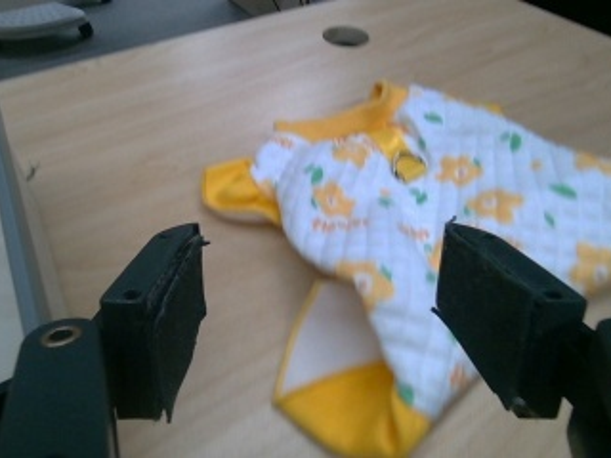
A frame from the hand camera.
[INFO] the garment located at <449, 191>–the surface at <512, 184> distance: 3.8cm
